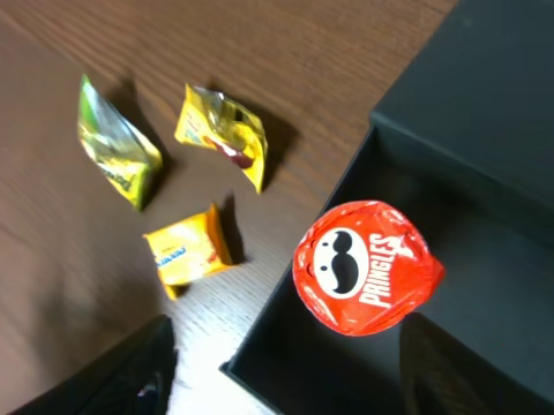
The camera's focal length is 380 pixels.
(1) Estimate how far the yellow packet at pixel 219,127 sits to the left or right of the gripper tips. [millimeters]
Solution: 53 millimeters left
(2) Estimate how far the green packet at pixel 119,149 sits to the left or right of the gripper tips. [millimeters]
Solution: 147 millimeters left
(3) how far do I still have to push forward to be even with the green packet at pixel 119,149
[millimeters]
Solution: roughly 253 millimeters
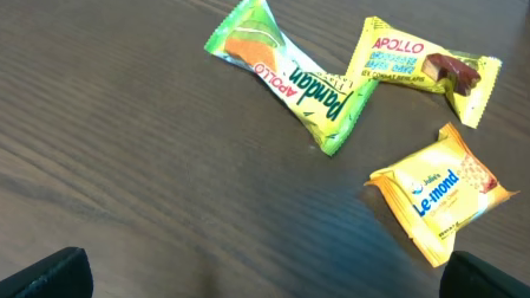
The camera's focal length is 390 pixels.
(4) Estimate how far the green packet at pixel 325,97 sits to the left or right of the gripper tips. [millimeters]
Solution: 38 millimeters right
(5) Estimate how far the yellow packet at pixel 440,188 sits to the left or right of the gripper tips. [millimeters]
Solution: 101 millimeters right
(6) how far do I still have to push forward to be even with the green packet at pixel 325,97
[millimeters]
Solution: roughly 155 millimeters
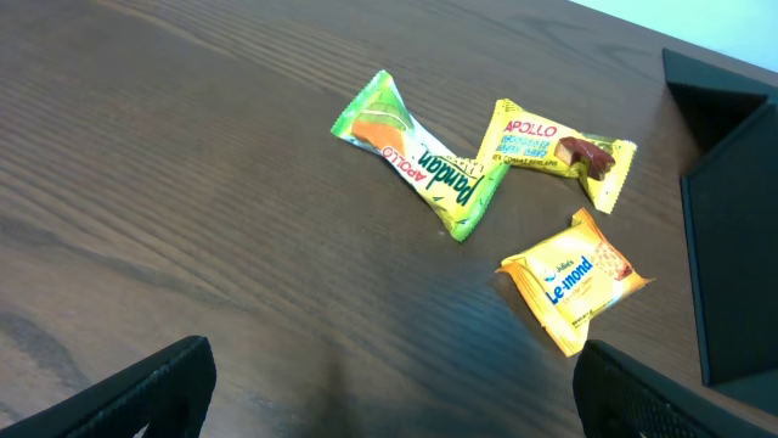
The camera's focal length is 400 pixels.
(7) Estimate how far the green packet at pixel 455,181 sits to the left or right of the gripper tips. [millimeters]
Solution: 38 millimeters right
(8) Estimate how far the yellow packet at pixel 574,275 sits to the left or right of the gripper tips. [millimeters]
Solution: 101 millimeters right
(9) how far do I still have to push forward to be even with the yellow packet at pixel 574,275
[millimeters]
Solution: roughly 112 millimeters
